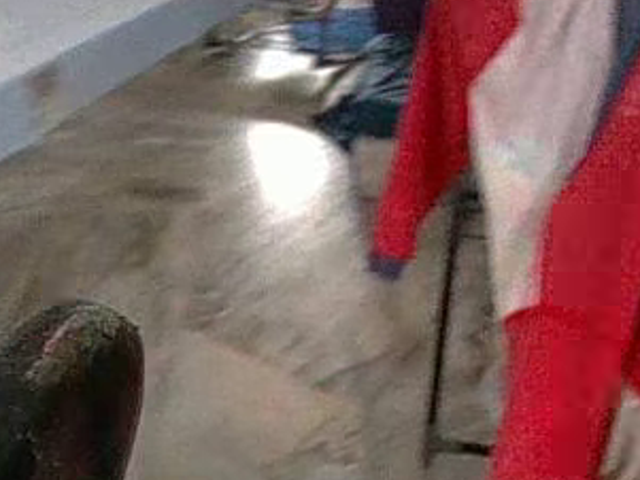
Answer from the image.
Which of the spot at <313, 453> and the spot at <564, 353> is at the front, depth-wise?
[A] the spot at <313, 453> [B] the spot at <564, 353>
B
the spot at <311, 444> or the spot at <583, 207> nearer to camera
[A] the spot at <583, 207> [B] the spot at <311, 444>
A
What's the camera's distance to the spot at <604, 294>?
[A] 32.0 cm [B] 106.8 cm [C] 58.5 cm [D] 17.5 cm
C
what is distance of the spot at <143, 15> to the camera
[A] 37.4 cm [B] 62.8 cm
B
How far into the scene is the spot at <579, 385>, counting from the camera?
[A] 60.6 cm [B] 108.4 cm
A
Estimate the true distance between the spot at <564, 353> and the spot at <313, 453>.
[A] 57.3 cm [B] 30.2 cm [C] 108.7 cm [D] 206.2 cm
A
